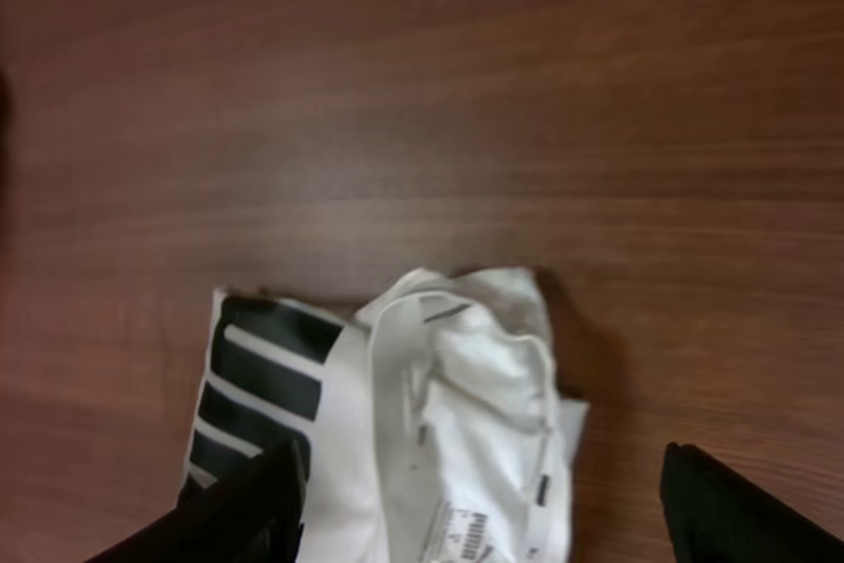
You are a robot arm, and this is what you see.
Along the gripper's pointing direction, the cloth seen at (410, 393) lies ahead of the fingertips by 12.6 cm.
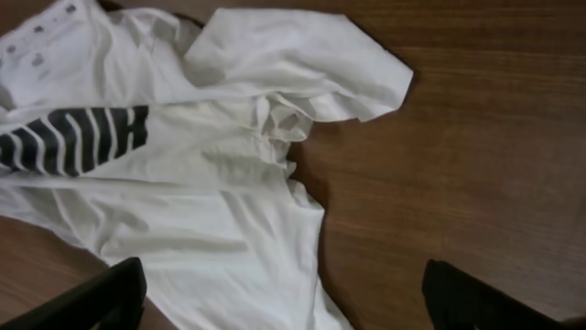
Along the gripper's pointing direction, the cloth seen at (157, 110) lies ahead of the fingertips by 21.3 cm.
